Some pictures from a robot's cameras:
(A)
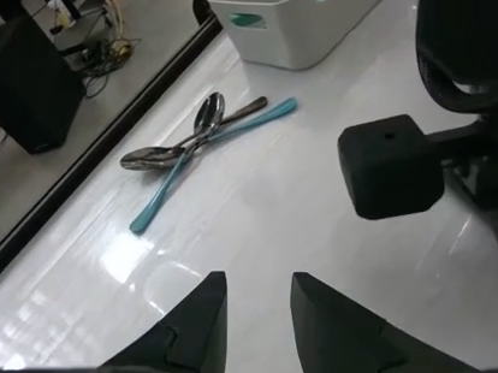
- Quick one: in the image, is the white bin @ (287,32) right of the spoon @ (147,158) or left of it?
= right
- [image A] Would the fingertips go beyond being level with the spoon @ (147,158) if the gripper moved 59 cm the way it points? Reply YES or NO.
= YES
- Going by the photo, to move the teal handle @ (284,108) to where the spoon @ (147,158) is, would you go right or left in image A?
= left
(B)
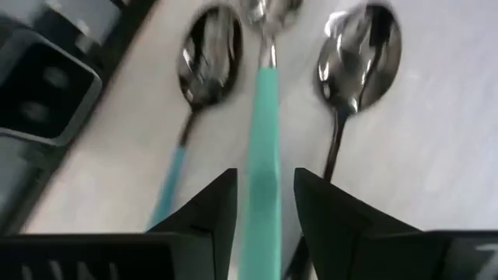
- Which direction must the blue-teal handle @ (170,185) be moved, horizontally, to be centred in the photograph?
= right
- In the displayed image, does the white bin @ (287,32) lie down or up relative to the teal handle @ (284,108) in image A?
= up
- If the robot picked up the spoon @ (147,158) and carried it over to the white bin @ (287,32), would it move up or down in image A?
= up
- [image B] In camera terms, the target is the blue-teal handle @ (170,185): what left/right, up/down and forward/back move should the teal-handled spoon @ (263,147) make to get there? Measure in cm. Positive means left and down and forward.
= 4.5, 1.8, 0.5
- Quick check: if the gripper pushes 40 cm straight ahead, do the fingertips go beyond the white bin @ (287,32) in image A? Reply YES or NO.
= YES
